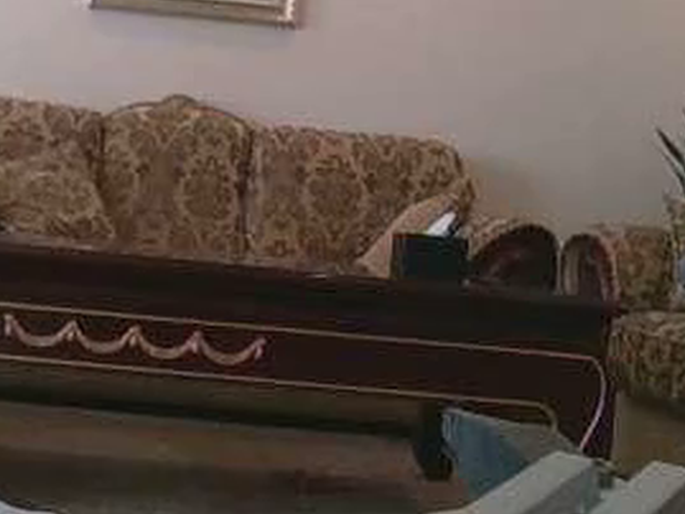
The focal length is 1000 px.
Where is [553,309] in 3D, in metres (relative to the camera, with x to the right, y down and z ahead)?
(0.353, 0.087, 1.810)

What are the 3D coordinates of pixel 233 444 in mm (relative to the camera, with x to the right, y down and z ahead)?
(-296, 497, 2678)

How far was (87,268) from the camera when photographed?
66.25 inches

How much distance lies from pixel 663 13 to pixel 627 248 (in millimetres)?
1722

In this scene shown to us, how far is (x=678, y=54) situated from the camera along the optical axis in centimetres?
413.1

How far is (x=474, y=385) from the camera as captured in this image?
1.836 metres

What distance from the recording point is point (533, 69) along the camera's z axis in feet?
13.210

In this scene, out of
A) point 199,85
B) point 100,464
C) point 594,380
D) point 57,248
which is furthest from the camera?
point 199,85

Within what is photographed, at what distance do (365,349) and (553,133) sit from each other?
2470 millimetres

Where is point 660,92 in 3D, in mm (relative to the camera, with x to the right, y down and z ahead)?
(1216, -647, 4123)

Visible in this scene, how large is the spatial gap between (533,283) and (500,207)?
94.8cm

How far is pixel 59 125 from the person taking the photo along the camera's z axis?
11.157 ft

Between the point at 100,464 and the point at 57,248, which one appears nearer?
the point at 57,248

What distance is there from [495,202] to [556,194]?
0.263 m

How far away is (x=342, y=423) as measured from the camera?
2.995 m

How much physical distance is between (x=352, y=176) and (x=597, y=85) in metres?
1.144

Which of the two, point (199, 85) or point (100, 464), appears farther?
point (199, 85)

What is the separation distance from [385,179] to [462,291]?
1.828 m

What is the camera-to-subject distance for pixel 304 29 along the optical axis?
151.82 inches

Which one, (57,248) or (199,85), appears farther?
(199,85)

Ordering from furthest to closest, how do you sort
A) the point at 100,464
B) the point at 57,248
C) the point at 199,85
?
the point at 199,85 → the point at 100,464 → the point at 57,248

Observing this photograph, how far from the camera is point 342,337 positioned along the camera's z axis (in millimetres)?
1782

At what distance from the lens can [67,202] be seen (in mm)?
3191
